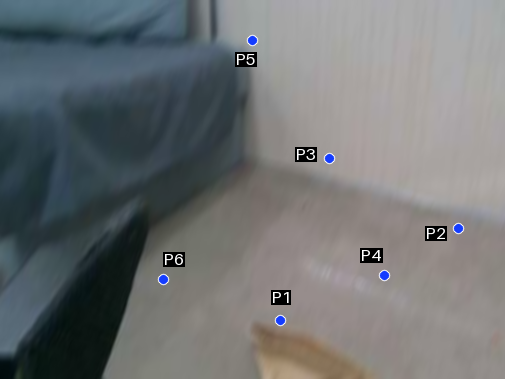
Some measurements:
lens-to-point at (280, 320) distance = 73.1 cm.
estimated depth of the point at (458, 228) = 100.7 cm.
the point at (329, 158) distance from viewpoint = 124.2 cm.
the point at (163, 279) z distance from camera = 83.9 cm.
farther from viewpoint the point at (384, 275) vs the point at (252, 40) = The point at (252, 40).
